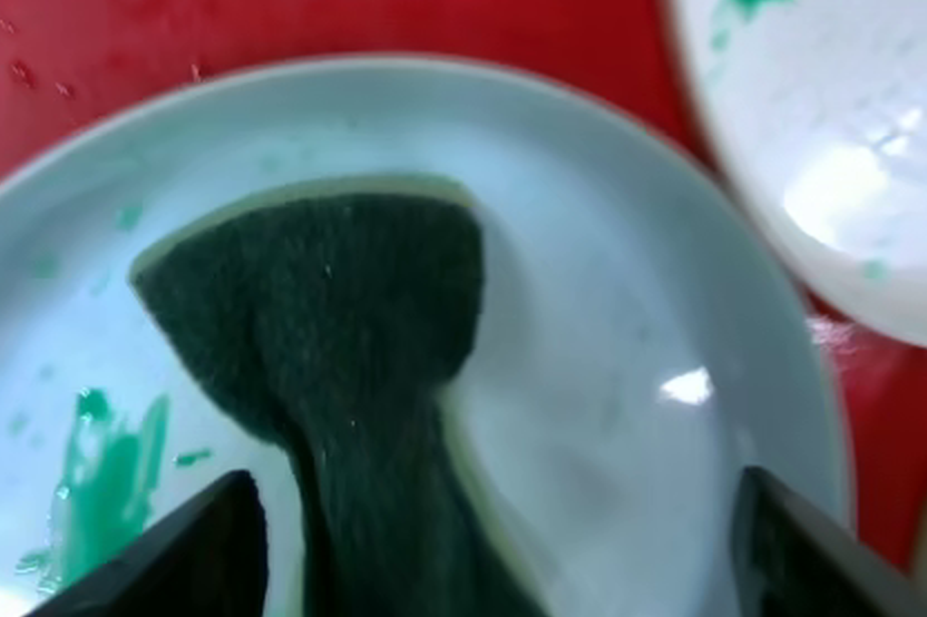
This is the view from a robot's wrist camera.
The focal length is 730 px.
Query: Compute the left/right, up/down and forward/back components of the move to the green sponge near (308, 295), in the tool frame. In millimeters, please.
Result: Go 25 millimeters left, 23 millimeters up and 16 millimeters forward.
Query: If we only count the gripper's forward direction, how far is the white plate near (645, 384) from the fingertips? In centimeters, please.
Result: Something like 6 centimeters.
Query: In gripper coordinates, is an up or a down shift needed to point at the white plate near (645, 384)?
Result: For pointing at the white plate near (645, 384), the required vertical shift in the gripper's frame is down.
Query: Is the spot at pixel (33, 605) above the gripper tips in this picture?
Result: No.
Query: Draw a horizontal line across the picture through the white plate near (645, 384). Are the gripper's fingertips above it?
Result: No.
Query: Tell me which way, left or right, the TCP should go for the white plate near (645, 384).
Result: Hmm, right.
